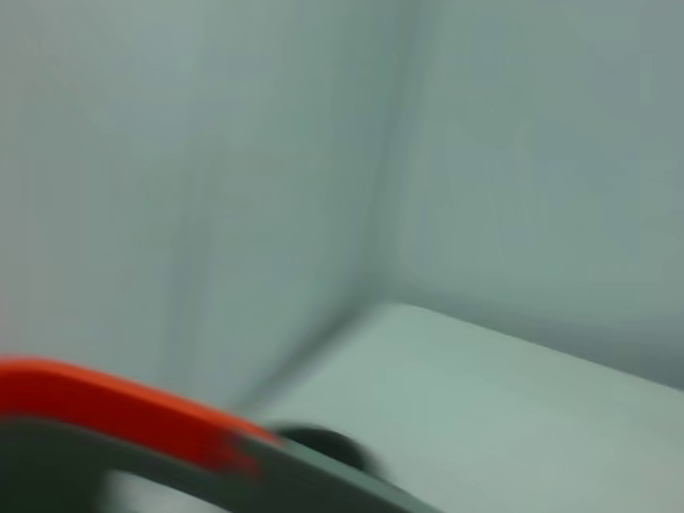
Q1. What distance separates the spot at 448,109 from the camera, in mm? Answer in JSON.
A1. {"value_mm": 926}

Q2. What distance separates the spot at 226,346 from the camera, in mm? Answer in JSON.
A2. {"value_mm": 727}

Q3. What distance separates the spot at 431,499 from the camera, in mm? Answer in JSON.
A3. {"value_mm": 694}

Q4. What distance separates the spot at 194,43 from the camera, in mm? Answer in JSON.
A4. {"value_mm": 546}

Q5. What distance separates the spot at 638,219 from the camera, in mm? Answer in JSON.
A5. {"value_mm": 902}

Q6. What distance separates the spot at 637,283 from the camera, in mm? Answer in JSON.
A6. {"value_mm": 923}

